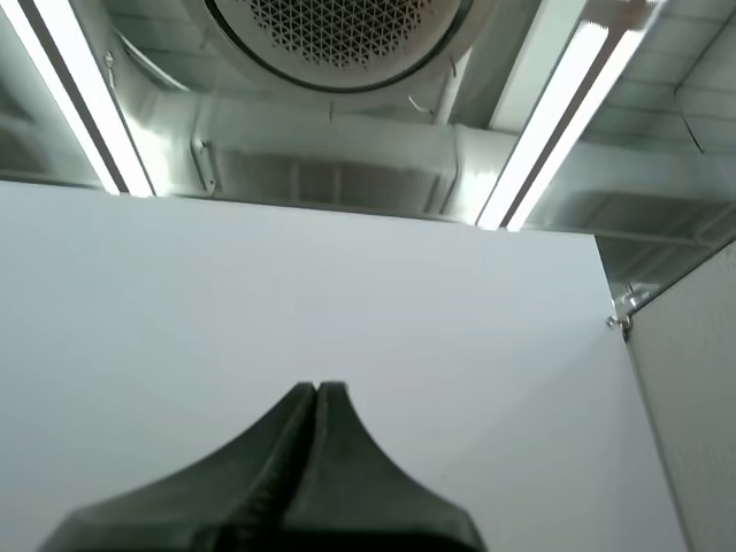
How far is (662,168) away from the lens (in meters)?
2.452

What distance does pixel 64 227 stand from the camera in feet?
1.982

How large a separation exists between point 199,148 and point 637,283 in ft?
9.500

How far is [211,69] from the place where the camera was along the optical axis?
2287 millimetres

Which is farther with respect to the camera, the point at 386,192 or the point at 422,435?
the point at 386,192

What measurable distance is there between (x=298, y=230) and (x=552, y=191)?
205.9 centimetres

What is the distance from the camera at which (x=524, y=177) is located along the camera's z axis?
79.52 inches

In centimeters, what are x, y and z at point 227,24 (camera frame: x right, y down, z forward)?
(-51.2, -91.2, 157.3)

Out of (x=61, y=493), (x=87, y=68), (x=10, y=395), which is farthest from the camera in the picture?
(x=87, y=68)

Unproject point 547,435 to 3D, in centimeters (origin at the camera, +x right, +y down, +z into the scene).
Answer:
(21.6, 18.9, 54.2)

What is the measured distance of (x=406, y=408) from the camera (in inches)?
21.17

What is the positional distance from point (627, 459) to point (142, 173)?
228.8cm

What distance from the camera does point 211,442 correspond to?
1.622 ft

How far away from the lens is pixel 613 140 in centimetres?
254.6

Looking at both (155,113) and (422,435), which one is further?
(155,113)

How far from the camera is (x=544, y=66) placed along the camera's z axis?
215.7cm

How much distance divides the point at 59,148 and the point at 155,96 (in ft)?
2.054

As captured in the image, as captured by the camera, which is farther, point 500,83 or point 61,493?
point 500,83

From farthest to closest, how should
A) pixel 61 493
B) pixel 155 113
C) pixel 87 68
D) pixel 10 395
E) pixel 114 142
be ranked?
1. pixel 155 113
2. pixel 114 142
3. pixel 87 68
4. pixel 10 395
5. pixel 61 493

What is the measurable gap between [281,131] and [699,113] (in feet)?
7.314

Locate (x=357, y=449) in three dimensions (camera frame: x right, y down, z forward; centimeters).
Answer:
(-0.2, 3.0, 7.8)

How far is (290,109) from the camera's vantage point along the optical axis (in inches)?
92.52

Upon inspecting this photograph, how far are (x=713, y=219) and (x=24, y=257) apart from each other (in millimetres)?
3084
